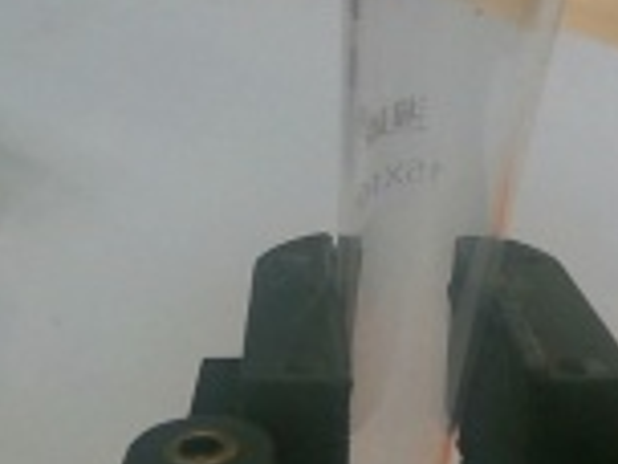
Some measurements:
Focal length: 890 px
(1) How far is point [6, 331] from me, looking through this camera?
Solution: 32.6 centimeters
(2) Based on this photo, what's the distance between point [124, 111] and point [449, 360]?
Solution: 36.1 centimeters
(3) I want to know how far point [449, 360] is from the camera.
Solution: 8.7 centimeters
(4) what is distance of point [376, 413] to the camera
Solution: 9.2 centimeters
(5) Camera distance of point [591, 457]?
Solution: 7.7 centimeters
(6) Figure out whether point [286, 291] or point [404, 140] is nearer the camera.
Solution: point [404, 140]
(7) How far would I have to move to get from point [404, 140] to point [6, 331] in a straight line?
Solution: 28.5 centimeters
